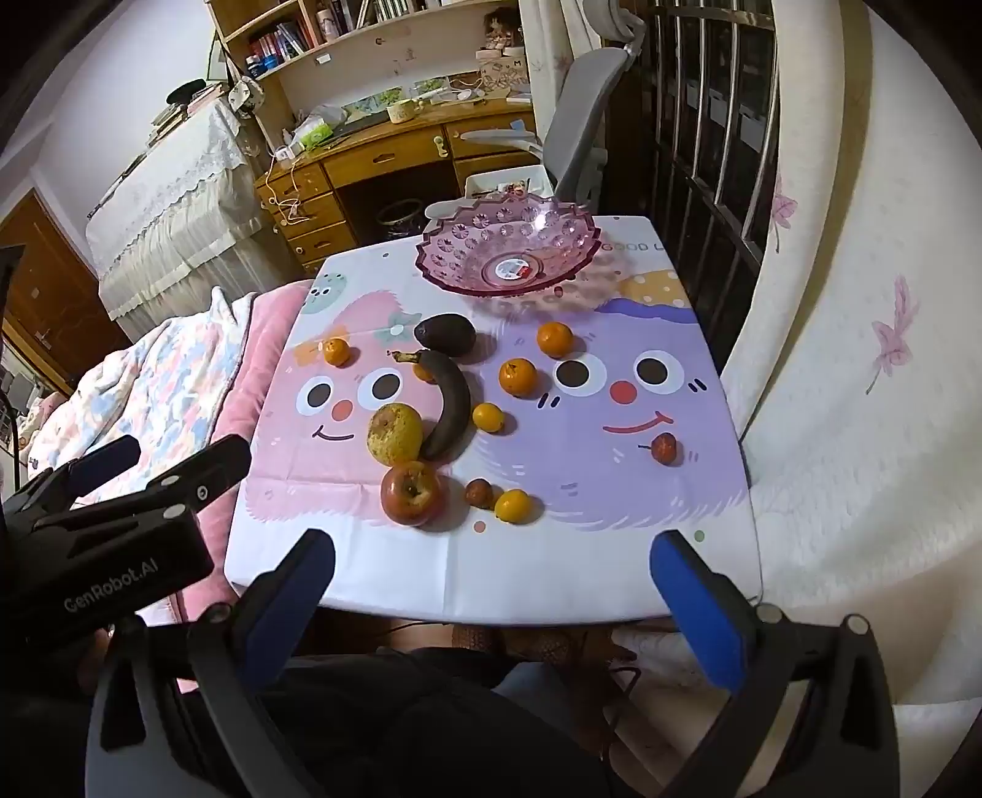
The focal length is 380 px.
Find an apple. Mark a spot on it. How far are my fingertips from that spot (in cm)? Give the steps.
Where the fingertips would meet: pixel (496, 525), depth ≈ 12.9 cm
Apple: pixel (410, 486), depth ≈ 35.8 cm
Ahead = object depth − fingertip depth = 35.8 − 12.9 = 22.9 cm
Right of the fingertips ≈ -8.2 cm
Down from the fingertips ≈ 2.6 cm
Straight-line distance = √(ahead² + right² + down²) = √(22.9² + (-8.2)² + 2.6²) = 24.5 cm
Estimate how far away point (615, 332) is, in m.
0.469
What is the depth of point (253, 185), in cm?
110.4
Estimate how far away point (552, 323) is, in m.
0.452
